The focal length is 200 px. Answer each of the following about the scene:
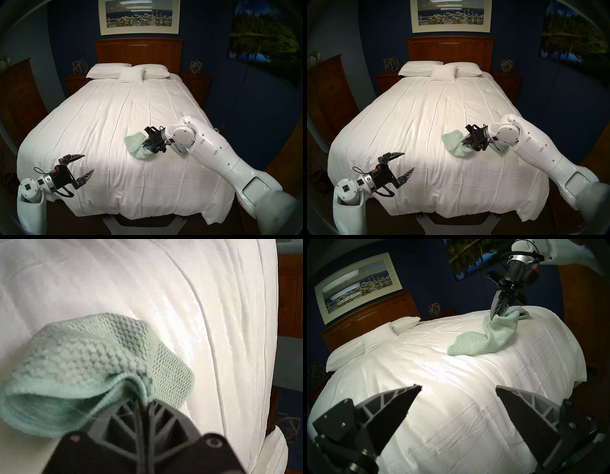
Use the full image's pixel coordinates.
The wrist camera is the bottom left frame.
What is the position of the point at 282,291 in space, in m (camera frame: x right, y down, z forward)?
(1.039, -0.509, 1.467)

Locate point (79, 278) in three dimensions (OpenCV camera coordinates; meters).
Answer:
(-0.067, -0.073, 0.178)

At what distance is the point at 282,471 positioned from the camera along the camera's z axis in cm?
121.1

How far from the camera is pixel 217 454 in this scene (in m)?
0.07

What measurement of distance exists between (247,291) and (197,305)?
0.19m

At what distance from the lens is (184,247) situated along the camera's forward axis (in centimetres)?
27.3

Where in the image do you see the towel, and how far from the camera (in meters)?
(88, 370), 0.112 meters

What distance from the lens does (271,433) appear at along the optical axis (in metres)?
1.33

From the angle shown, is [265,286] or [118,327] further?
[265,286]

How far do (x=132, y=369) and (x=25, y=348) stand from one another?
0.264 feet

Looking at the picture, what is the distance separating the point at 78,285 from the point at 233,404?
0.44m

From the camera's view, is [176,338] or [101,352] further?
[176,338]

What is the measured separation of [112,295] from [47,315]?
67mm

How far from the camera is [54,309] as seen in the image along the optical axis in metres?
0.16

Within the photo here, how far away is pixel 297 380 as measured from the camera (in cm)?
225.3

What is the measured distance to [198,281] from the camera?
0.930 ft

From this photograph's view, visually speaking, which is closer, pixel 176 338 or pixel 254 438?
pixel 176 338

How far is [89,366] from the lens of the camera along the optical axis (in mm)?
113
